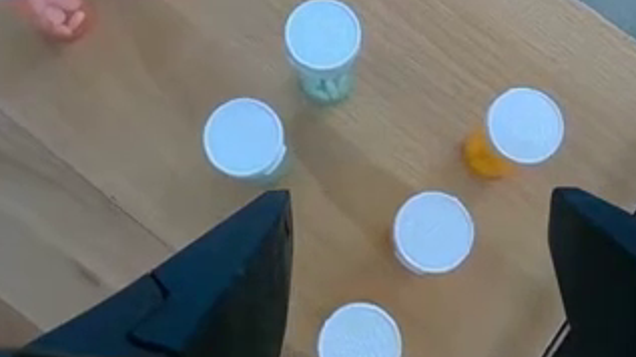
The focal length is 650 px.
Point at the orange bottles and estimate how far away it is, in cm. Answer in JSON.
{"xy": [432, 233], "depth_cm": 21.3}
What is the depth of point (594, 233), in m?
0.089
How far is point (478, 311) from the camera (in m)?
0.268
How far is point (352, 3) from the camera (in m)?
0.292
